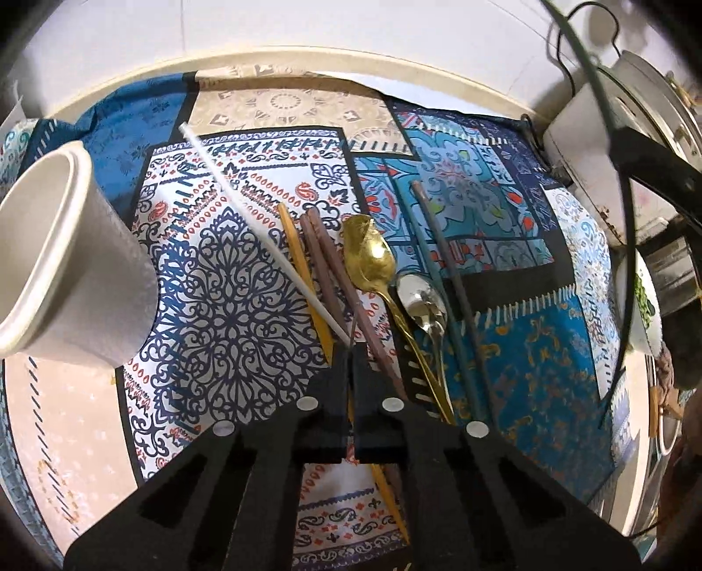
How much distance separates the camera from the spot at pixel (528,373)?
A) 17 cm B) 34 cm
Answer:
A) 17 cm
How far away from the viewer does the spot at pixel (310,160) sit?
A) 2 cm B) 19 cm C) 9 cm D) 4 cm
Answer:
B) 19 cm
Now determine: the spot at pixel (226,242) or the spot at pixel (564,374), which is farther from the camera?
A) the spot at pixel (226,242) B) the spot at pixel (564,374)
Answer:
B) the spot at pixel (564,374)
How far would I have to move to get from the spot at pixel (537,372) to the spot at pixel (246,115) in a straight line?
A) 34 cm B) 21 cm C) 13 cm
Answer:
A) 34 cm
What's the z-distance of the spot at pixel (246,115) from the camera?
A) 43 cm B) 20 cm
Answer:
B) 20 cm
